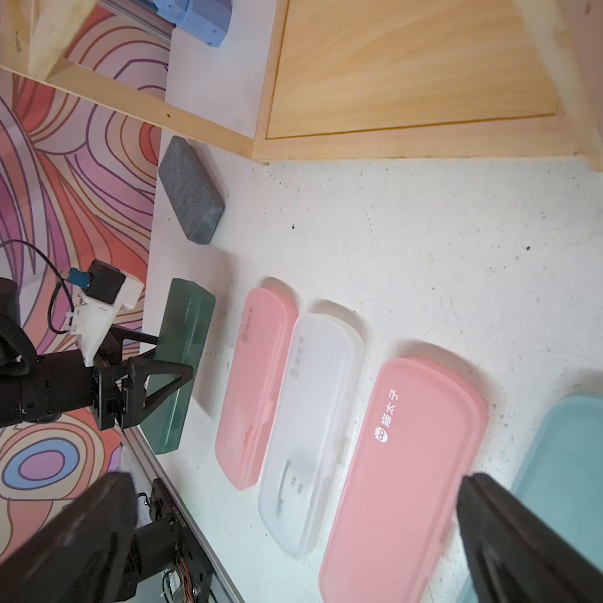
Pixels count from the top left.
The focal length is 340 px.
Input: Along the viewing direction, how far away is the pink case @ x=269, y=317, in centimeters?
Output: 36.5 centimeters
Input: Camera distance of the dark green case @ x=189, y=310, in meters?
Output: 0.409 meters
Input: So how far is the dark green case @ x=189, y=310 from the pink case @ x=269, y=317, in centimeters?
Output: 11.1 centimeters
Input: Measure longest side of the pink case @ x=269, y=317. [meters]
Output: 0.221 meters
